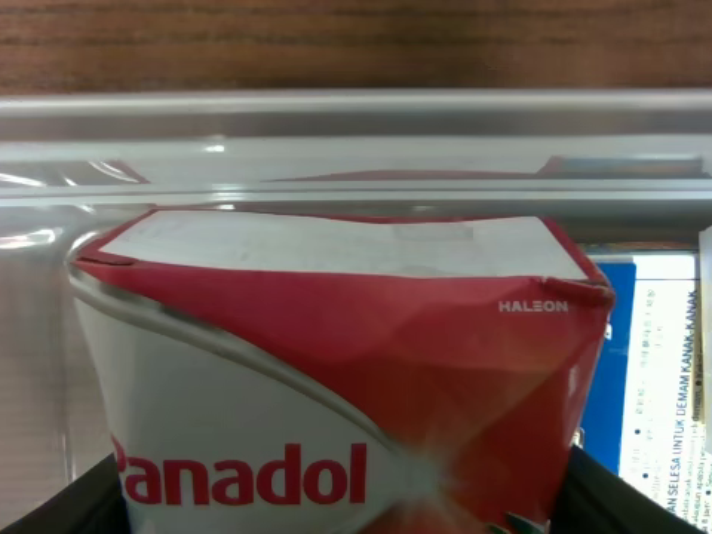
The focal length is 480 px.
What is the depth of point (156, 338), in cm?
5.7
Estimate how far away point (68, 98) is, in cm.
13.6
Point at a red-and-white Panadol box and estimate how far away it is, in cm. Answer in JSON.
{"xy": [331, 371], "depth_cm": 5.9}
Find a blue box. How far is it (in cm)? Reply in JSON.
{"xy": [657, 371], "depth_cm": 11.1}
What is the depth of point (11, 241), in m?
0.140
